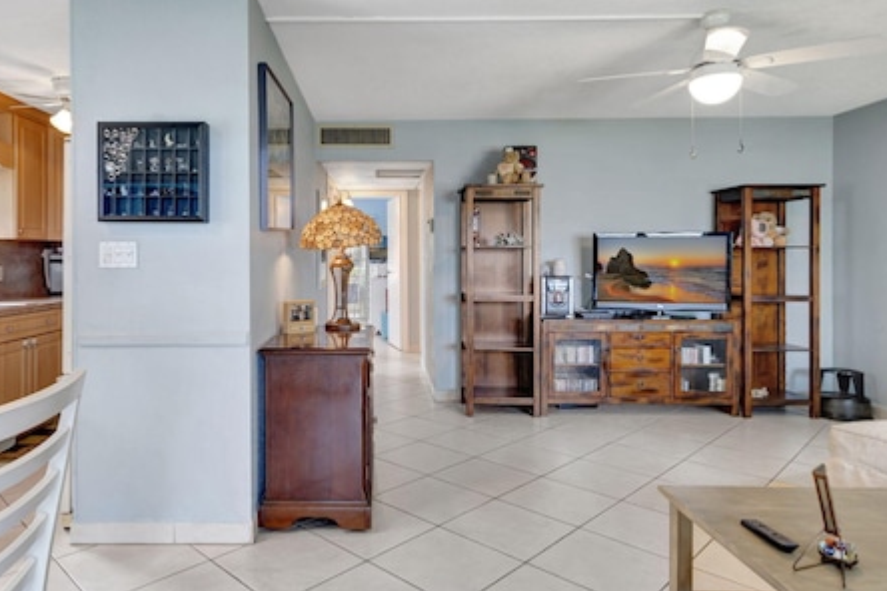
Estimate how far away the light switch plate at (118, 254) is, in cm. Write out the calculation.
Edges: (98, 254), (138, 254)
True span parallel to the image plane: about 17.5 cm
Apparent span = 138 - 98 = 40 px
Focal length: about 530 px
Distance from the camera = focal length * true span / apparent span = 530 * 17.5 / 40 = 231.9 cm
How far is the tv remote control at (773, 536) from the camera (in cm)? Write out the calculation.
Edges: (741, 519), (795, 551)
True span parallel to the image plane: about 17.0 cm
Apparent span = sqrt((795 - 741)^2 + (551 - 519)^2) = 63 px
Distance from the camera = focal length * true span / apparent span = 530 * 17.0 / 63 = 143.0 cm
